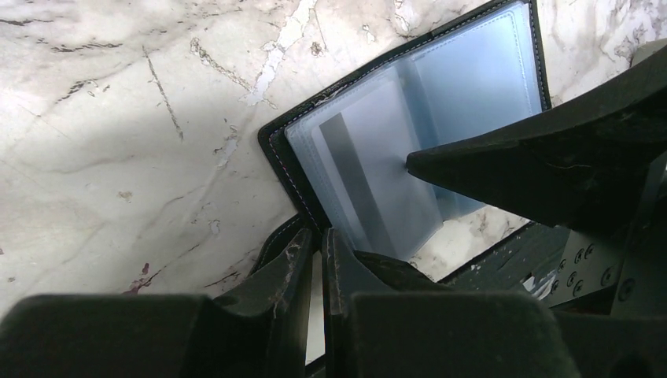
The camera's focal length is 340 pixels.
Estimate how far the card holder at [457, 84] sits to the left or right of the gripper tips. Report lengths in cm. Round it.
right: 7

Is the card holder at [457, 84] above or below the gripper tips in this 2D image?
above

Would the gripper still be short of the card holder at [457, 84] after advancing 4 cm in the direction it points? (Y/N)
Y

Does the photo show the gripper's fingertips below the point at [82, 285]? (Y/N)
N

